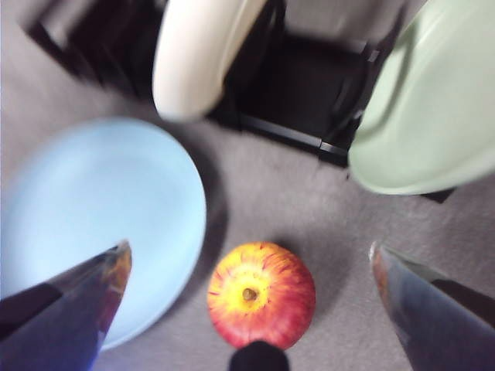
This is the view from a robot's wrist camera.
1. Distance from the jaw tips to the apple at (261, 297) along the approach axis? In m, please. Answer in JSON.
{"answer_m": 0.056}
2. What is the lateral distance, with direction, from the gripper tips to the blue plate at (116, 179)? In m, please. Answer in JSON. Use signs: + is right.
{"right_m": -0.128}
3. Move the end effector until it points at the apple at (261, 297) — how far in each direction, sideways and vertical? In m, please. Answer in JSON. Positive means right and up.
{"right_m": 0.005, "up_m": -0.067}
4. From where this photo was taken, how far away is the blue plate at (116, 179)? In m, please. Answer in JSON.
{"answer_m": 0.328}
